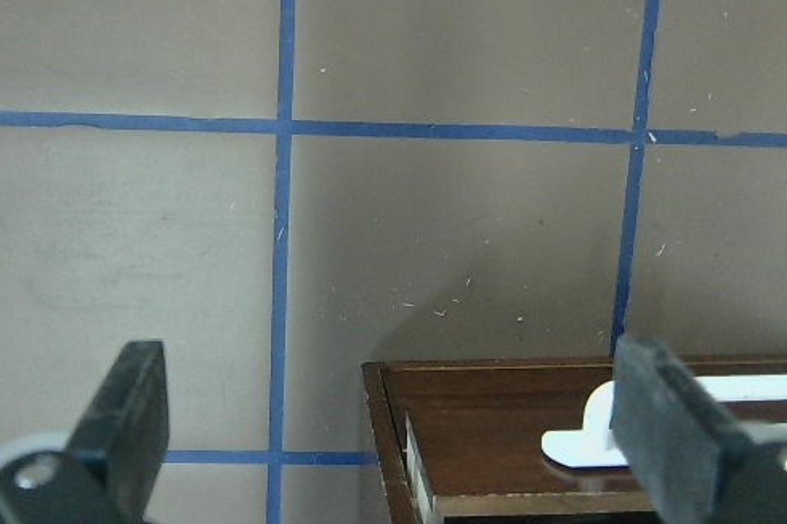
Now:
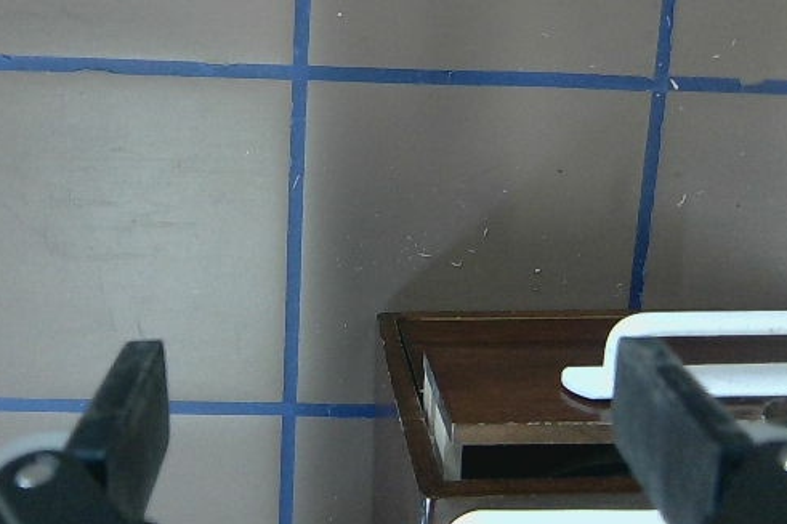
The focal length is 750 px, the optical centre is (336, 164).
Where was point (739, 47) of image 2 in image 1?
[715, 101]
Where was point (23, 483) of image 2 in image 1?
on the gripper
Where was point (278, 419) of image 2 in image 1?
[263, 467]
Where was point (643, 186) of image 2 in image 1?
[623, 237]
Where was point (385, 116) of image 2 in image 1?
[369, 169]
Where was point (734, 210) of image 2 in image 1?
[712, 259]
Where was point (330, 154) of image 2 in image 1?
[315, 207]
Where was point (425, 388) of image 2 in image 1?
[408, 449]
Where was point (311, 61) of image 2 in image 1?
[295, 116]
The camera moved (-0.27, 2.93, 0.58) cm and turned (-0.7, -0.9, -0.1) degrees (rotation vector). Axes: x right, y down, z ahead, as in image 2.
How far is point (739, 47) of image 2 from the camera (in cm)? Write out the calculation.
Match in image 1: (715, 101)
Lens distortion: small
Without the rotation = (715, 101) rotated by (0.7, 0.9, 0.1) degrees = (730, 92)
Parallax in y = 92 − 47 = 45 px
Pixels from centre = 92 − 164 = -72 px
Depth = (focal length × move down − pixels from centre × move ahead) ÷ parallax = (750 × 2.93 − (-72) × 0.58) ÷ 45 = (2197.5 − (-41.76)) ÷ 45 = 2239.26 ÷ 45 = 49.8 cm
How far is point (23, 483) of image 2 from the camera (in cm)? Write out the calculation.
Match in image 1: it moves with the camera, so can't triangulate
Estimated depth ≈ 9.5 cm
